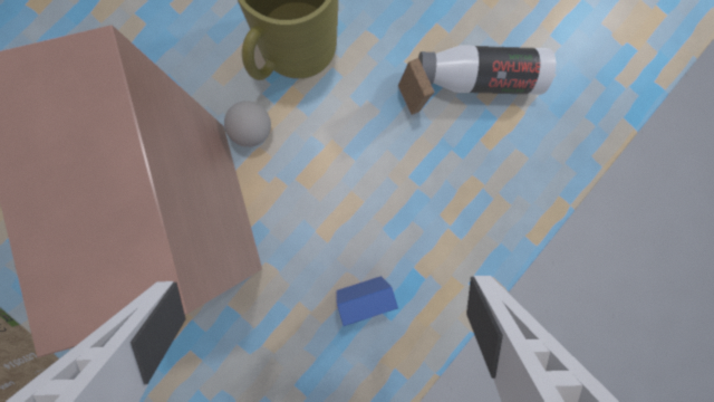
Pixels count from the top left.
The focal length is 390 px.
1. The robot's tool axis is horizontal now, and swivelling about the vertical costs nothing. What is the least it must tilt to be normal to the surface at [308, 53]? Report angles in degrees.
about 1°
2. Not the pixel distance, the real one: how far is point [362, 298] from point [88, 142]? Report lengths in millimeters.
about 212mm
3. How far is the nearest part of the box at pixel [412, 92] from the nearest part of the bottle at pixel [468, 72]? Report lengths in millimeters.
about 5mm
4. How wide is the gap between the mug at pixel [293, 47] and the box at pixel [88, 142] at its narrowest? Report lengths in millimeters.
about 47mm
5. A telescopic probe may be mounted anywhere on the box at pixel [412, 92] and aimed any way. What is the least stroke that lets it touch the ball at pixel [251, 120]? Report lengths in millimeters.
about 132mm
